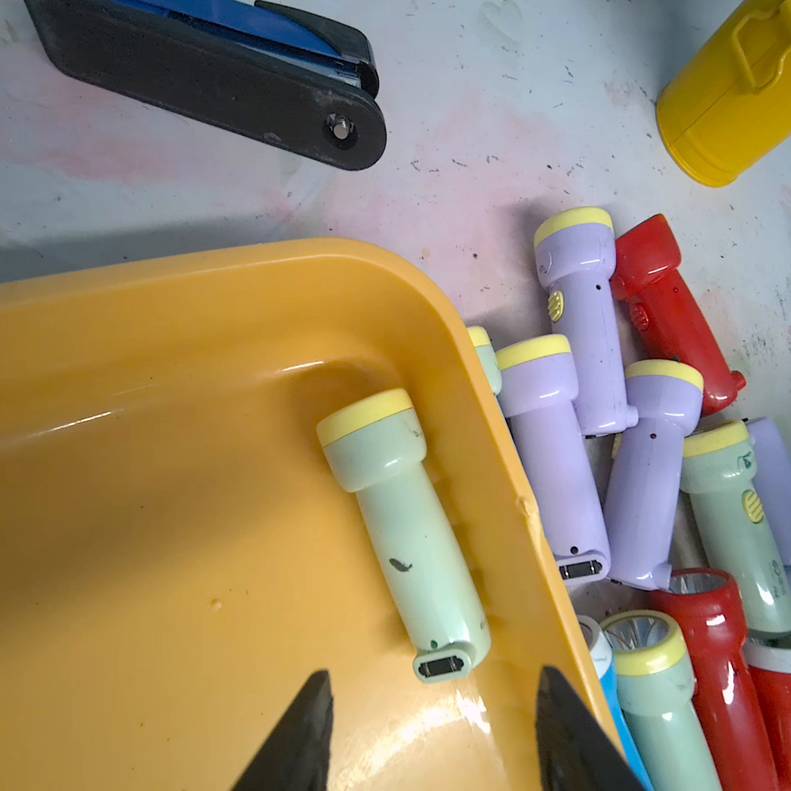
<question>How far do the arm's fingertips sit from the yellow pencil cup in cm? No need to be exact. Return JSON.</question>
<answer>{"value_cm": 38}</answer>
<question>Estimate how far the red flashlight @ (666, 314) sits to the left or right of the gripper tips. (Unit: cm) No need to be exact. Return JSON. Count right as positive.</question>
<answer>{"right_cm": 14}</answer>
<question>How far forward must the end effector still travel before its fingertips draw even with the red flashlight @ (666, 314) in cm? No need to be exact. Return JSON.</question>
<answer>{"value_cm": 21}</answer>
